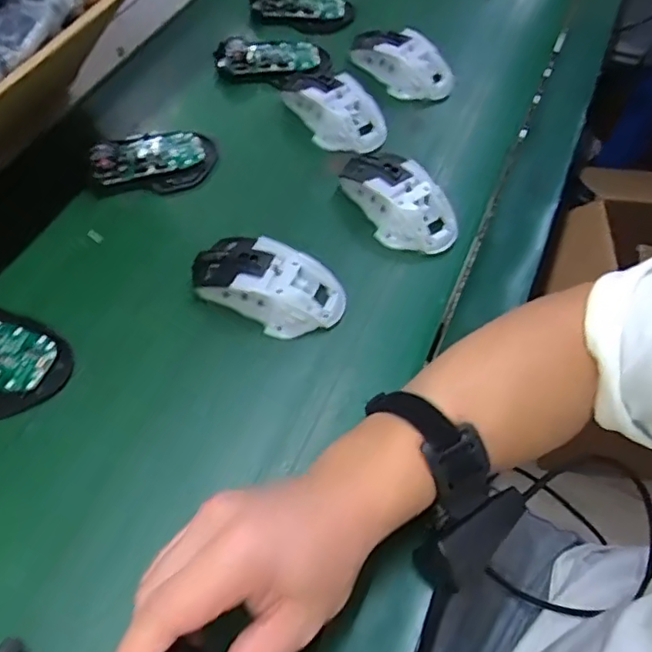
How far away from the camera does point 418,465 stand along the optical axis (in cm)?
31.7

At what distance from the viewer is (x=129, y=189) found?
50.0 cm

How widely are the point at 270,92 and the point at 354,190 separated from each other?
0.163 metres

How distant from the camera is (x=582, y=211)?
1025mm

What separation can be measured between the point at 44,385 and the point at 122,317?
0.240 ft

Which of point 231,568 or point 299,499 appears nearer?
point 231,568

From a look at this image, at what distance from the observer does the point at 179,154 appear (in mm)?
521

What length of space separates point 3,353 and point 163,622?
244 mm

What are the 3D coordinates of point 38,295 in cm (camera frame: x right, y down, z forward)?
(-21.3, -2.2, 43.7)

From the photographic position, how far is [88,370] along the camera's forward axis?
41.3 cm

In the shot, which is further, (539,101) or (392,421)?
(539,101)

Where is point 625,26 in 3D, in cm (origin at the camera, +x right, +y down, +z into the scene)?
(52.7, -52.7, 104.2)

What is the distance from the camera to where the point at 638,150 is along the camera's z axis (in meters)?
1.367

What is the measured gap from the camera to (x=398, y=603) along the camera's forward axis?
0.333m

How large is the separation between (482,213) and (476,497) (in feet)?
0.902

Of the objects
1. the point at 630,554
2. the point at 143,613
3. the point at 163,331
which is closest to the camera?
the point at 143,613

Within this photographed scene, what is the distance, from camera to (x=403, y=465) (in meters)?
0.318

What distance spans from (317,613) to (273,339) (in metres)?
0.207

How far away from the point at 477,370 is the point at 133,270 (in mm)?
276

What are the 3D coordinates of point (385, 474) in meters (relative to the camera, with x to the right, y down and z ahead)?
(0.032, 0.079, 0.316)

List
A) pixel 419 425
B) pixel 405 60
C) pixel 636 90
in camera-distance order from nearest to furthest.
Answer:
pixel 419 425 < pixel 405 60 < pixel 636 90

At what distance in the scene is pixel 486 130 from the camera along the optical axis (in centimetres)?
58.7

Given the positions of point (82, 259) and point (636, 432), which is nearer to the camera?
point (636, 432)
